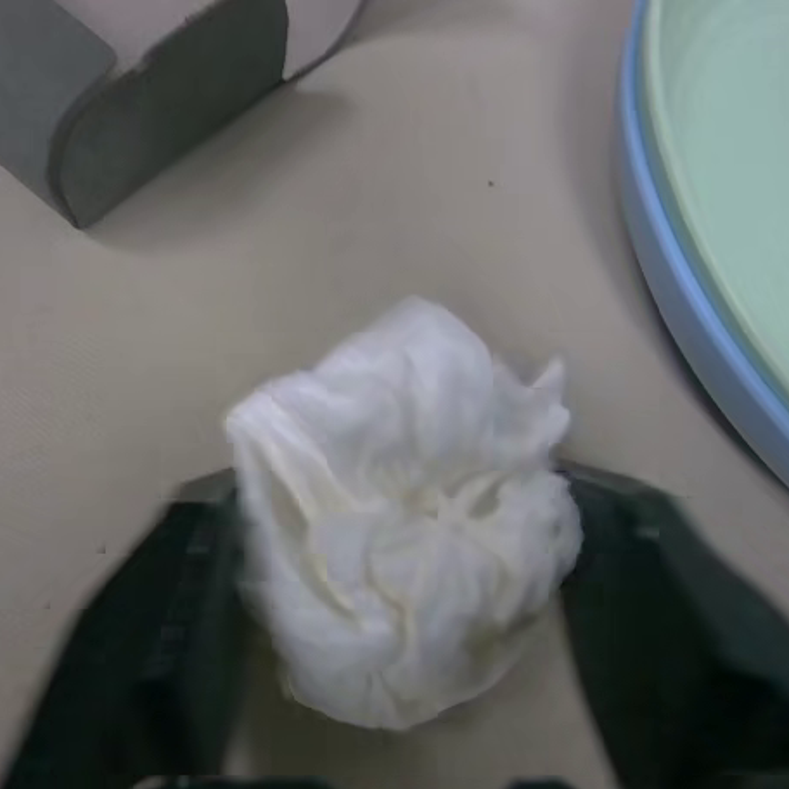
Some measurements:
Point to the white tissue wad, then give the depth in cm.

(407, 502), 8cm

